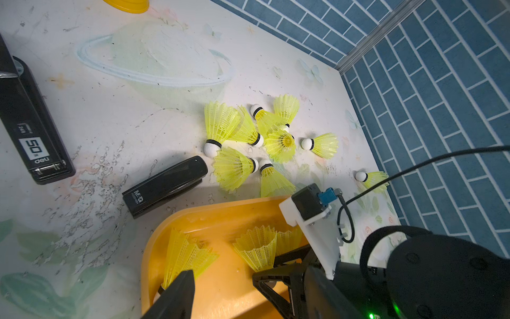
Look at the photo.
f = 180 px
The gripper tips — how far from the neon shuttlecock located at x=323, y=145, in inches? 15.7 inches.
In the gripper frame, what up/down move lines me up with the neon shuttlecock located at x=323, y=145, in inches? Down 2.2 inches.
